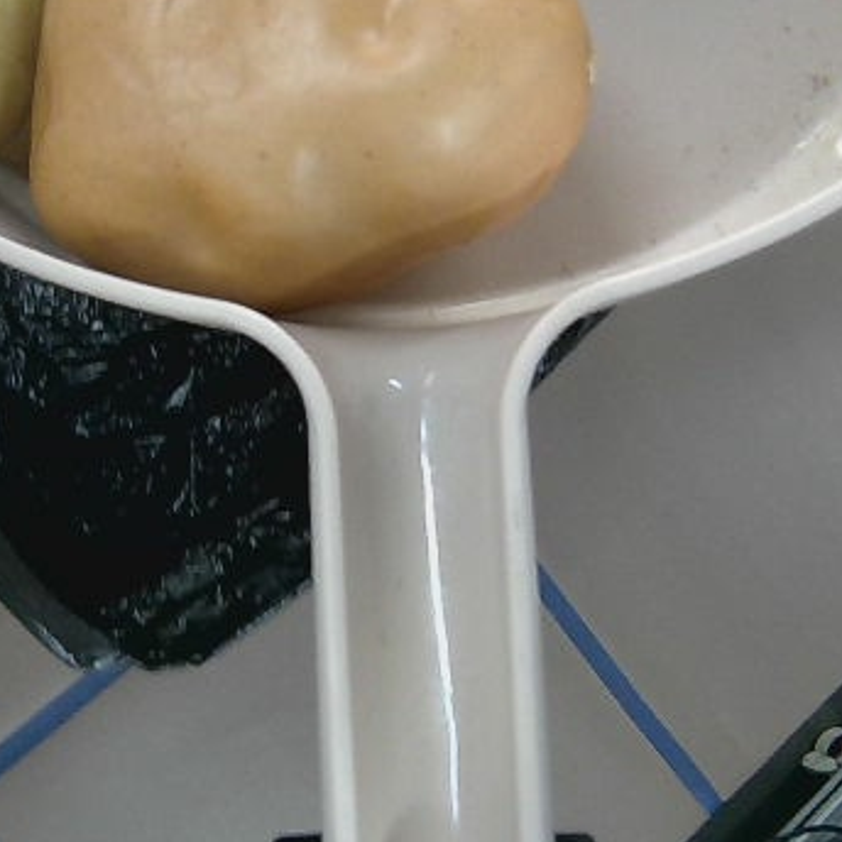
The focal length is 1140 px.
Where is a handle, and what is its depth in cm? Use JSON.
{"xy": [436, 838], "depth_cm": 14.7}
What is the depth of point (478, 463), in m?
0.150
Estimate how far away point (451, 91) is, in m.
0.176
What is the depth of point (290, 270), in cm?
18.3
